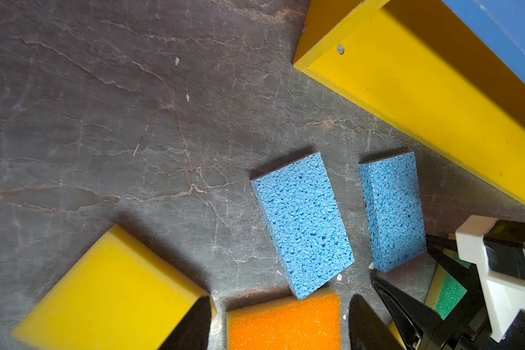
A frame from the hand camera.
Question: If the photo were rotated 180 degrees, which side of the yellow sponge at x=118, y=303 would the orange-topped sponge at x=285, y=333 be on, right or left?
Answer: left

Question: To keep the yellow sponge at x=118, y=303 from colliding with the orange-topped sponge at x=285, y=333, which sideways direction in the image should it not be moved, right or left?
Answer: right

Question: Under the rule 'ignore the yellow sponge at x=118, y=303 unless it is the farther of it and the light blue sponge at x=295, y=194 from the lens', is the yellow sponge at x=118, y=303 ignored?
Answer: yes

